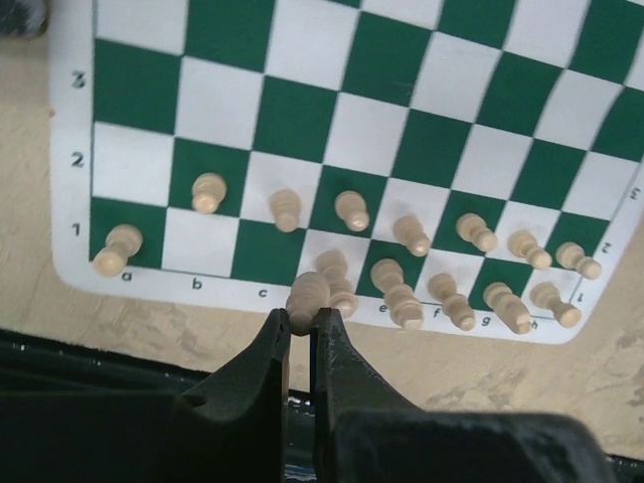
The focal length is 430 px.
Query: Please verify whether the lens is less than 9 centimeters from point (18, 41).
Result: no
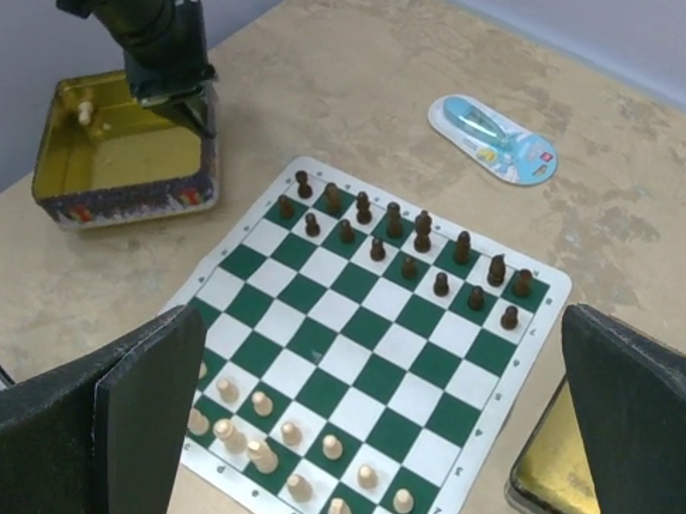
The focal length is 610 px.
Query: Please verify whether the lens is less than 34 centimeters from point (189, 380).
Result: yes
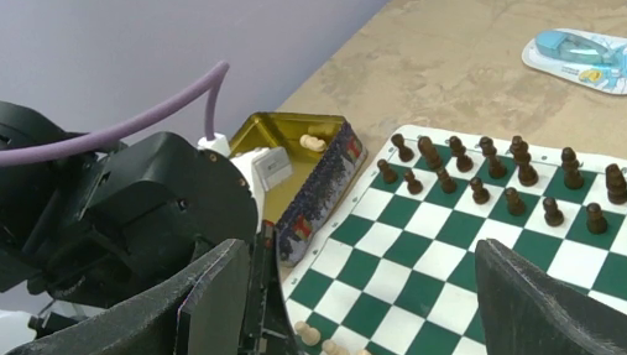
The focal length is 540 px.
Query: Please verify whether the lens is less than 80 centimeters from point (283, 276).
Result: yes
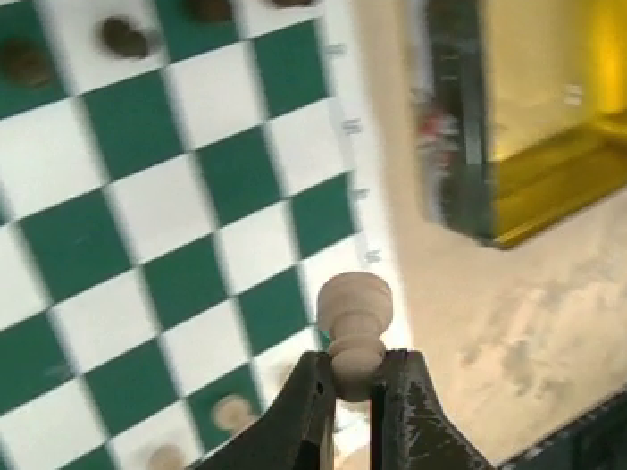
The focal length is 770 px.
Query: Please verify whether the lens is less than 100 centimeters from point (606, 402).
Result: yes
